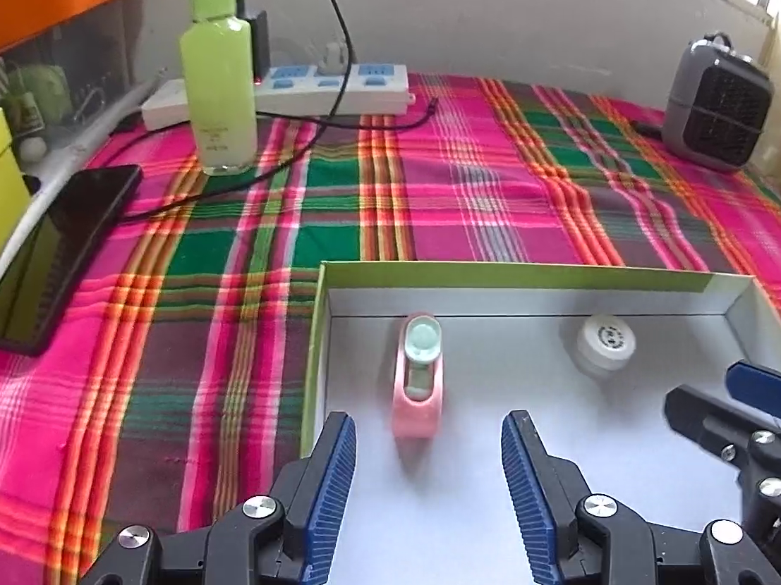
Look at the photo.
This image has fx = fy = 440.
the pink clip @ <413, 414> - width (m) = 0.018
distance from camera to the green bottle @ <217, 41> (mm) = 207
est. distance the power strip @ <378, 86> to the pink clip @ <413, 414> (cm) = 30.1
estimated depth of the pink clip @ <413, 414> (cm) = 15.6
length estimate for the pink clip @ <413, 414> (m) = 0.050
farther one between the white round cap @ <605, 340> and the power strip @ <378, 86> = power strip
